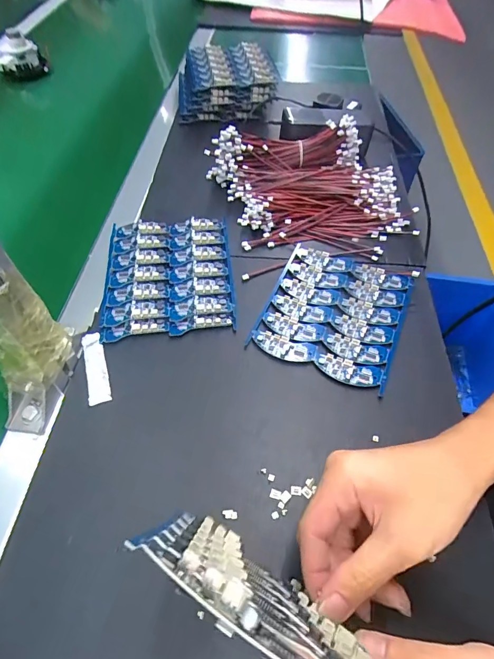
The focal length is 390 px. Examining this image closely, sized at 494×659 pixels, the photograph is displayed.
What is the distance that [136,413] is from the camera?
34.8 cm

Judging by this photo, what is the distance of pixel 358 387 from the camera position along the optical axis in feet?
1.188

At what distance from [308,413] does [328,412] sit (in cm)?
1.8

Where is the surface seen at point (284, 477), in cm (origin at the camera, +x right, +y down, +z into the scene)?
(3.1, 12.1, 31.6)

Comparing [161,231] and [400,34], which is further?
[400,34]

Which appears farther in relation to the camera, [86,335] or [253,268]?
[253,268]

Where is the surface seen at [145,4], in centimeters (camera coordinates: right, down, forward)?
(-42.3, -136.0, 162.0)

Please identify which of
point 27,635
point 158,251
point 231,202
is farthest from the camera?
point 231,202

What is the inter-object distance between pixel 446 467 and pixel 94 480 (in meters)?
0.262

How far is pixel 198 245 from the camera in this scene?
45.1 centimetres

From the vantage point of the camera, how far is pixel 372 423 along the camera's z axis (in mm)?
343

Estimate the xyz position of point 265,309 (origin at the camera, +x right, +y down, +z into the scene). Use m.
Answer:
(0.020, -0.021, 0.416)

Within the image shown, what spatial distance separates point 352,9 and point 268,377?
1.002 metres

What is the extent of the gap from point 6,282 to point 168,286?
0.567 ft

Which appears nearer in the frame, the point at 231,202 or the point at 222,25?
the point at 231,202

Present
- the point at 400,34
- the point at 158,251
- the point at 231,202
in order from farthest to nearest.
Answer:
the point at 400,34 → the point at 231,202 → the point at 158,251

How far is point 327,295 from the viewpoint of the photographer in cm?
42.4

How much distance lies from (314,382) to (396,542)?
0.174 meters

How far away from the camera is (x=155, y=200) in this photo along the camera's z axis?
53.2 centimetres

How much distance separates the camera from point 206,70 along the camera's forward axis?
60.2 cm

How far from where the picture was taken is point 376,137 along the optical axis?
0.607m

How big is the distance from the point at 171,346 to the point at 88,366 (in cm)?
8.1

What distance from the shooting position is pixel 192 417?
13.77 inches
